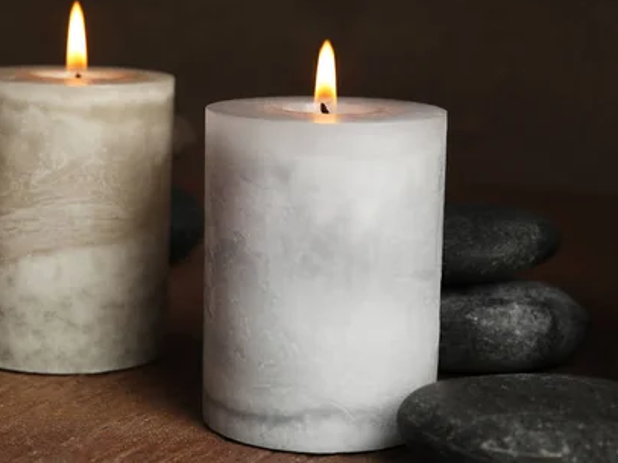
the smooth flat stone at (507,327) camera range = 74.7 centimeters.
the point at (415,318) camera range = 69.1 centimeters.
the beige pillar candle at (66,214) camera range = 75.1 centimeters.
